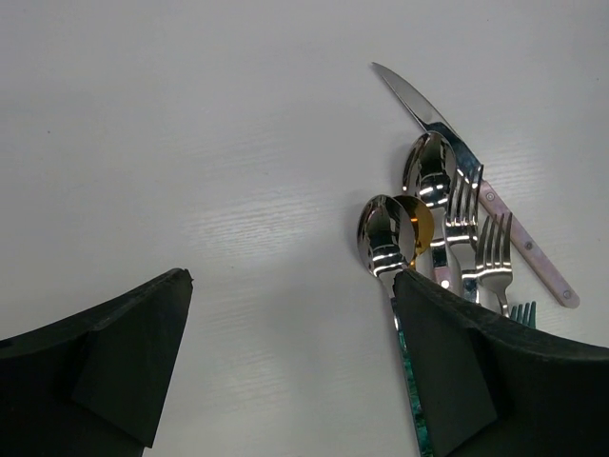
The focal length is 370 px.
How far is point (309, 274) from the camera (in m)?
0.28
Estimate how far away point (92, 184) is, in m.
0.28
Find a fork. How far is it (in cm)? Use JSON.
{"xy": [493, 266], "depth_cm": 27.1}
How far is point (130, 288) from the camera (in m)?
0.27
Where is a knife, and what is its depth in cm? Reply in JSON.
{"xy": [430, 119], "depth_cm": 27.6}
